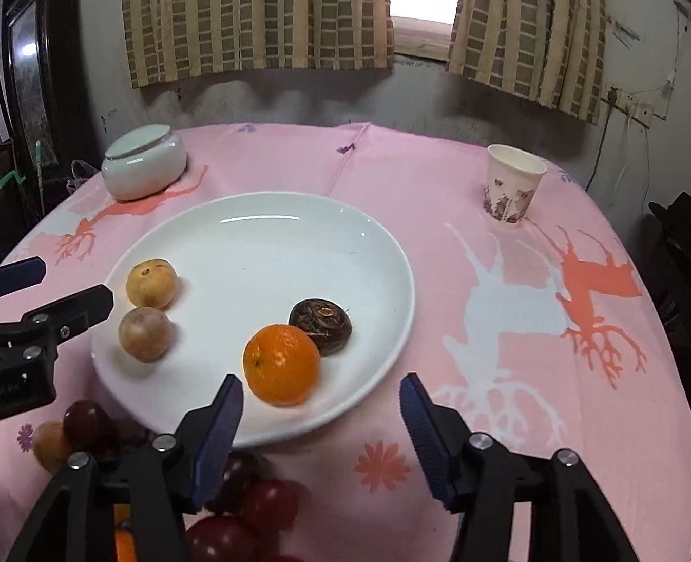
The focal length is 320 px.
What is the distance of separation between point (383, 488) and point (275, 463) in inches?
2.61

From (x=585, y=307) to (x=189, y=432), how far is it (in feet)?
1.08

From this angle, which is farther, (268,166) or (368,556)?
(268,166)

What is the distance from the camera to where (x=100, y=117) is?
38.80 inches

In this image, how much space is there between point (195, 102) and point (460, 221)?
1076mm

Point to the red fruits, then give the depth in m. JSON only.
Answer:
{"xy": [271, 504], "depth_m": 0.125}

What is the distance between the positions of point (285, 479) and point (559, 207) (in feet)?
1.57

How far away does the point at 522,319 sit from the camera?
0.791 feet

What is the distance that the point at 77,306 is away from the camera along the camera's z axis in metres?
0.10

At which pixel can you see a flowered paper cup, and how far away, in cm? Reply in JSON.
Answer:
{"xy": [513, 183], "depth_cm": 29.5}

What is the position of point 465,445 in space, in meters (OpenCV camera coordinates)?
(0.034, 0.045, 0.075)

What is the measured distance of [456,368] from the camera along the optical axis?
0.702 ft

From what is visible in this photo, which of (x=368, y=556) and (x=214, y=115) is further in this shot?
(x=214, y=115)

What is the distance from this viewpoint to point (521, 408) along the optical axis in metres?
0.19

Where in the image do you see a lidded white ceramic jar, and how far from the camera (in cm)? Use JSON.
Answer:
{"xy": [143, 162], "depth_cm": 35.0}

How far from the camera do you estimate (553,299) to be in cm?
25.5

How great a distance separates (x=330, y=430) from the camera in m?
0.18

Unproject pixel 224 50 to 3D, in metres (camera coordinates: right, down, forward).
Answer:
(-0.375, -0.763, 0.772)

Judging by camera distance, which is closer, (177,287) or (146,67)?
(177,287)

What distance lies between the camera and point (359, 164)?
1.357 ft
